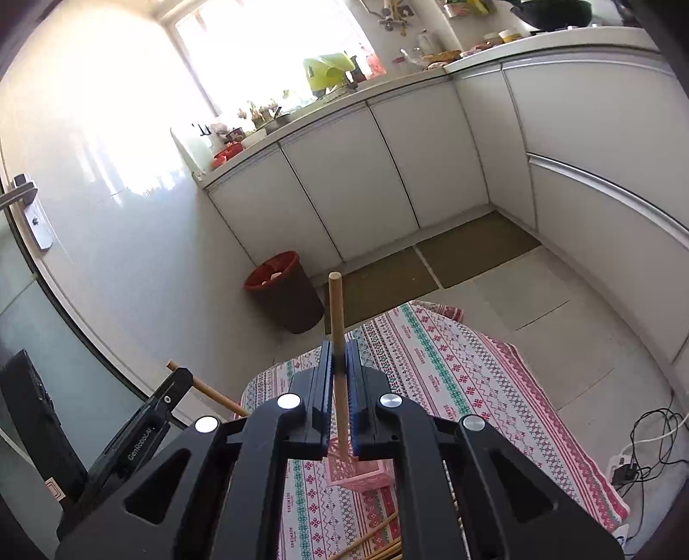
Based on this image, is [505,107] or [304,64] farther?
[304,64]

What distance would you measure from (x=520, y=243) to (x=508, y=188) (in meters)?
0.239

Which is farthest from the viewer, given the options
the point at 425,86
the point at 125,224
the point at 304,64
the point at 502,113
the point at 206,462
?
the point at 304,64

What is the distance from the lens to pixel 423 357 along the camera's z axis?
0.488 m

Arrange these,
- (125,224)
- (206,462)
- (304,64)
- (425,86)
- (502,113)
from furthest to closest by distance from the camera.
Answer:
(304,64)
(425,86)
(502,113)
(125,224)
(206,462)

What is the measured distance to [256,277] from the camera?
3.830ft

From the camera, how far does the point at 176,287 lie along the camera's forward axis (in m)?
0.728

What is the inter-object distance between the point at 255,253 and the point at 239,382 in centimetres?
65.1

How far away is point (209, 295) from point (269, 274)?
1.232 ft

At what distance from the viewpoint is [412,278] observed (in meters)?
1.123

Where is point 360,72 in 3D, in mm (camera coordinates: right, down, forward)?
(121, -1258, 1197)

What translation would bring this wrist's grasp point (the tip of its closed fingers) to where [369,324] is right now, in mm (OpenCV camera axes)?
(67, 56, 480)

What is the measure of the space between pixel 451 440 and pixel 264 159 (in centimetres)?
116.3

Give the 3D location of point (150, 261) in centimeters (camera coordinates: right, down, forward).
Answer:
(-57.1, -6.9, 65.0)

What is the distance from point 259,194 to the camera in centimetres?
109.5

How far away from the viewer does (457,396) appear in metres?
0.390

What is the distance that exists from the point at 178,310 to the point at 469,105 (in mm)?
1336

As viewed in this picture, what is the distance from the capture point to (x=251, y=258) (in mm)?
1269

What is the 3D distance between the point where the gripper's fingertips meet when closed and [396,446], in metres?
0.066

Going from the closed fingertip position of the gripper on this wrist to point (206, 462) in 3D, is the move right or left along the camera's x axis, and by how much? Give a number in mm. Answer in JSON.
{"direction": "left", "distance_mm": 36}

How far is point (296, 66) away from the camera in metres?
1.233

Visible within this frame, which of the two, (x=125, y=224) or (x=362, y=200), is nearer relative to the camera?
(x=125, y=224)

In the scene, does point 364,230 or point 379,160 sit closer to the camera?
point 379,160

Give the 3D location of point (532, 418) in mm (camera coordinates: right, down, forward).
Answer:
(292, 204, 285)

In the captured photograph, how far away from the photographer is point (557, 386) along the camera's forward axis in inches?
18.90

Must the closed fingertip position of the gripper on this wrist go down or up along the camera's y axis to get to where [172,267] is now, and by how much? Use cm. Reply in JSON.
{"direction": "up", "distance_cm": 9.3}

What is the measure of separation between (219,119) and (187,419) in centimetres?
164.6
